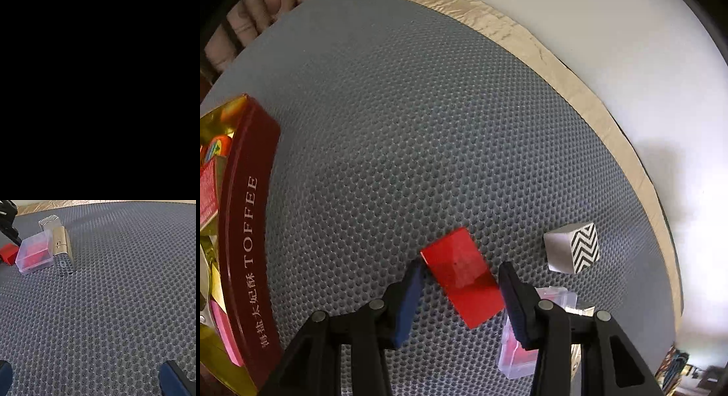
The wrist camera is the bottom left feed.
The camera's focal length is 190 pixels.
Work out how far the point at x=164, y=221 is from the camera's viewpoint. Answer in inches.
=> 10.1 in
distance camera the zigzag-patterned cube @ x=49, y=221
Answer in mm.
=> 282 mm
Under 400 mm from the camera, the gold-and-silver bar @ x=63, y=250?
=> yes
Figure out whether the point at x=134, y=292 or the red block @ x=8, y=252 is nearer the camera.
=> the point at x=134, y=292
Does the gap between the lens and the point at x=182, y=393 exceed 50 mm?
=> yes
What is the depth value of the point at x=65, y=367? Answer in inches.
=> 5.4 in
